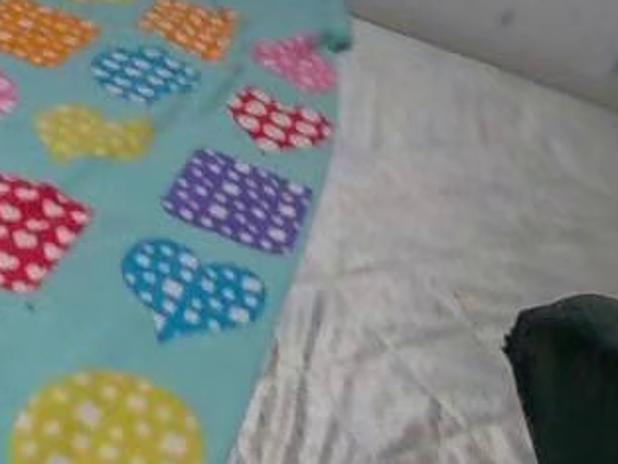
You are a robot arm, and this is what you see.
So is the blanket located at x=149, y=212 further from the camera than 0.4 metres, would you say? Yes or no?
yes
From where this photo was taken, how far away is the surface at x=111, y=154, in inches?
31.3 inches.
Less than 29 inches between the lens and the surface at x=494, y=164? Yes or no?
no
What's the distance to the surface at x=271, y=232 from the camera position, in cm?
It's about 78.5 centimetres away.
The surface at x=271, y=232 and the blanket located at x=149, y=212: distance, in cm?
Close to 12.1 centimetres.
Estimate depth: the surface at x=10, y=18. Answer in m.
It's roughly 0.935 metres from the lens.
